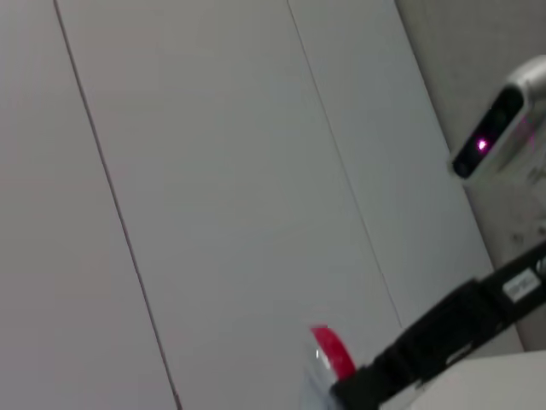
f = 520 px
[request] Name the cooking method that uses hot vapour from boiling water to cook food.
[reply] Steaming.
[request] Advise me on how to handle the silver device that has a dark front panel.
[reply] Hold it by its outer casing and avoid touching or scratching the dark front panel.
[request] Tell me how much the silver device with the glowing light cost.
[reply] Can't tell from the photo.
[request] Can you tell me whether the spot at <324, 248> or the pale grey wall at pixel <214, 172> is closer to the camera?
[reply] The pale grey wall at pixel <214, 172>, it seems.
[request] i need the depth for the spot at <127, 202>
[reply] 18 inches or so.
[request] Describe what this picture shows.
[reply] A tilted view shows pale panels with thin dark seams, a grey surface at the upper right, a silver device with a glowing pink-purple light, and a black arm-like part next to something red and clear.
